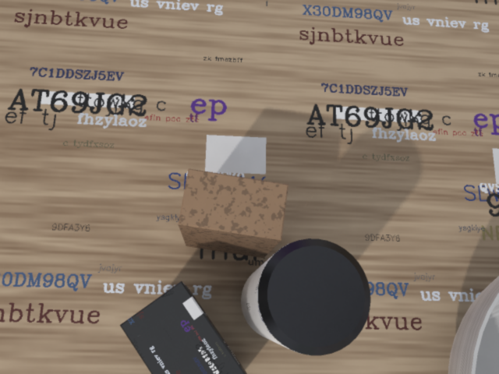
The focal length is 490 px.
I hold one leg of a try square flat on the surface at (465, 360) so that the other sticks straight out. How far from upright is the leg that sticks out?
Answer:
About 85°
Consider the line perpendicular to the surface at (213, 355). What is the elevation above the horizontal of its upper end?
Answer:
About 90°
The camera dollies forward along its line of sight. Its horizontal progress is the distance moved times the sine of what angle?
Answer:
About 15°
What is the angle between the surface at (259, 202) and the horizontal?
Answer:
About 0°
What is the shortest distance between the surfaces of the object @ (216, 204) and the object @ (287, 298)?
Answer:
About 0.2 inches
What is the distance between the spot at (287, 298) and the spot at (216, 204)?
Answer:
About 2.9 inches
